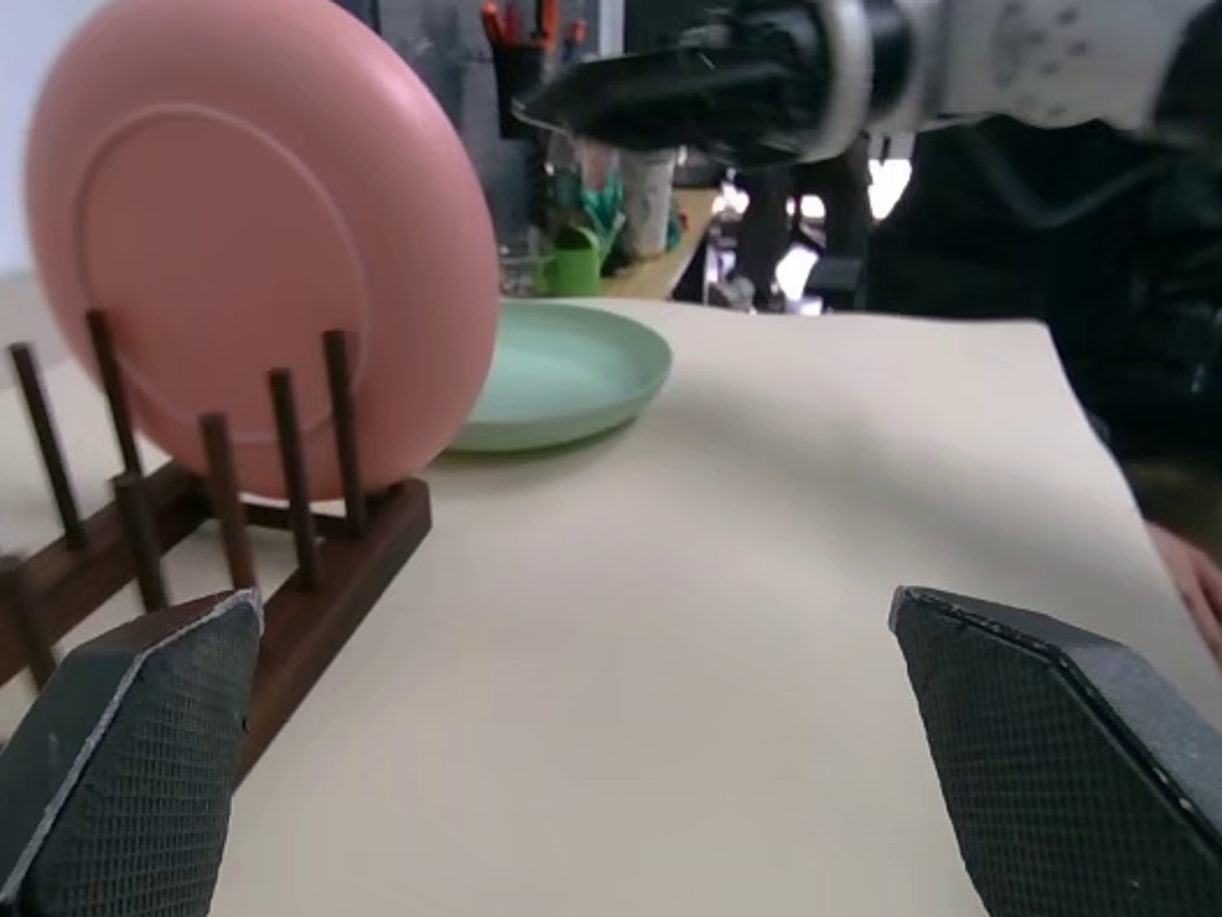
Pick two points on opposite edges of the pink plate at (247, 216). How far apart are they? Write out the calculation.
Physical size ≈ 17.6 cm
Endpoints: (85, 27), (444, 446)
Size in pixels = √((444 - 85)² + (446 - 27)²) = 552 px
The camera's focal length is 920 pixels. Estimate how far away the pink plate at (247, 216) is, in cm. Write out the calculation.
Distance = focal length · physical size / size in pixels = 920 · 17.6 / 552 = 29.3 cm
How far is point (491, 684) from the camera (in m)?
0.292
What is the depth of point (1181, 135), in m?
0.325
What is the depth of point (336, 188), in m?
0.283
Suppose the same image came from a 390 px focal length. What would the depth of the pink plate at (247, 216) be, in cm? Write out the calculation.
Distance = focal length · physical size / size in pixels = 390 · 17.6 / 552 = 12.4 cm
